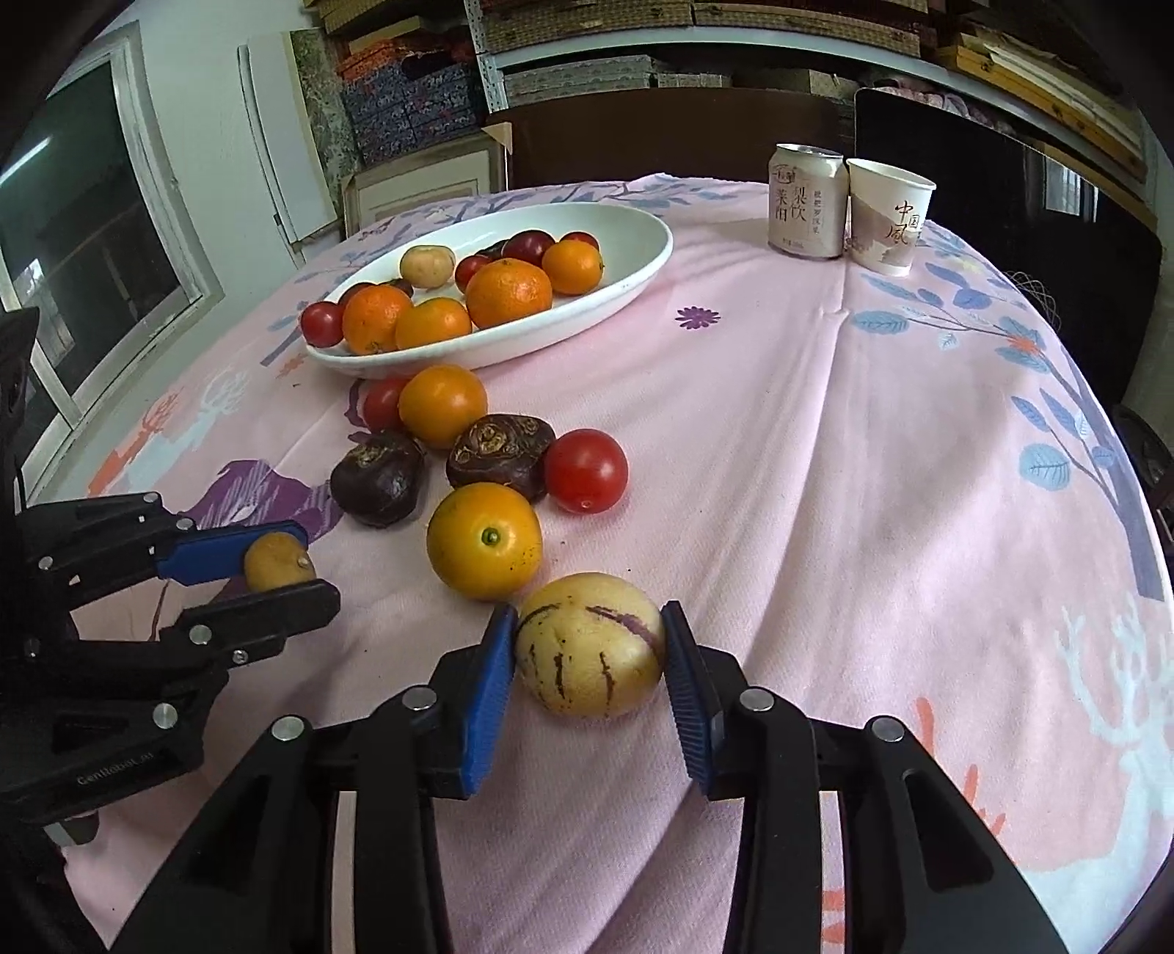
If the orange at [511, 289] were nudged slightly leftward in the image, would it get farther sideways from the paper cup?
Yes
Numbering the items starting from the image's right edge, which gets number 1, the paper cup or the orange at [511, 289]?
The paper cup
